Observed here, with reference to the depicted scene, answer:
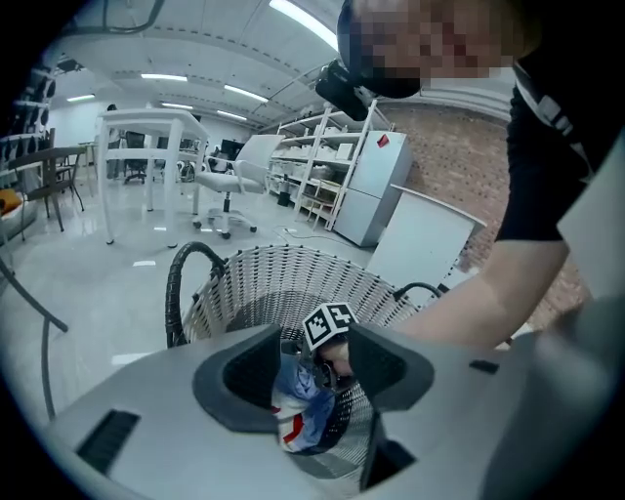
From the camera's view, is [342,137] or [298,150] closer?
[342,137]

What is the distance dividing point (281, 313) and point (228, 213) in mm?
1097

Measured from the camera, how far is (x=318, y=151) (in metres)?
2.259

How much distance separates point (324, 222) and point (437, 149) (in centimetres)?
203.9

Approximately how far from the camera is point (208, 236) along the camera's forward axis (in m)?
0.945

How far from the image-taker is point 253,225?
1.274 m

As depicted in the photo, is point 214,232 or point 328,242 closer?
point 214,232

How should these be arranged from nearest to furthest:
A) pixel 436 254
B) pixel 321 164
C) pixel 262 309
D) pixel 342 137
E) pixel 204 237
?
1. pixel 262 309
2. pixel 436 254
3. pixel 204 237
4. pixel 342 137
5. pixel 321 164

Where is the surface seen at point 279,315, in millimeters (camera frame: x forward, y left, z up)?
(423, 107, -201)

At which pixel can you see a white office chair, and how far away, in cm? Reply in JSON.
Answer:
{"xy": [227, 185], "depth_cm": 86.4}

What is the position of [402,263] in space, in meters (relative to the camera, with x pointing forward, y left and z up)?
(0.849, -0.559, -0.078)

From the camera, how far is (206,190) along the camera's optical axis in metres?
1.927

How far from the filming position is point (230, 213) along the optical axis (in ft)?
3.899

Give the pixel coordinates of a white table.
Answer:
(146, 122)

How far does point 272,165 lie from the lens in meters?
3.417

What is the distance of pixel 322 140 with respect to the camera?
2.281 meters

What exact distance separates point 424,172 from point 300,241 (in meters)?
1.978

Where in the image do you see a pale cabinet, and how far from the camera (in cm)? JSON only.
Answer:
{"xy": [377, 191], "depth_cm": 161.6}

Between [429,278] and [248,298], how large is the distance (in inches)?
35.88

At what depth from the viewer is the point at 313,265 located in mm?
388

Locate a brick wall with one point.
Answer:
[458, 155]
